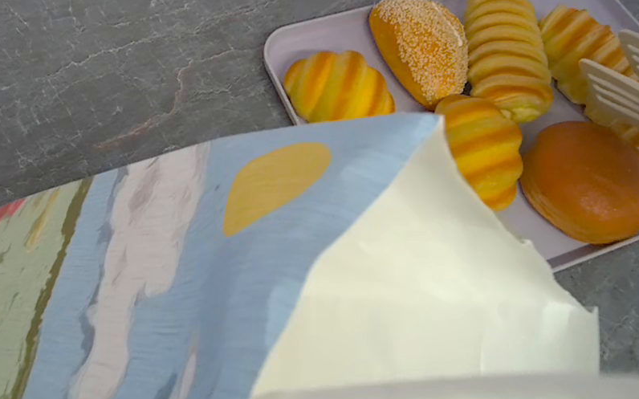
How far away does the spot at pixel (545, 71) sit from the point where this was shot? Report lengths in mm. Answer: 516 millimetres.
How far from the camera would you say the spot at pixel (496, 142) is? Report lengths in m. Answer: 0.457 metres.
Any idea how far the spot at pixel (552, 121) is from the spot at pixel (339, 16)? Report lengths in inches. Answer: 8.3 inches.
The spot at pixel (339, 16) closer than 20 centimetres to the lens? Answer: Nope.
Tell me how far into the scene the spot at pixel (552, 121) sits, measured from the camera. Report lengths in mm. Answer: 556 millimetres.
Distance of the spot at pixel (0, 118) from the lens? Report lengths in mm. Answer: 400 millimetres.
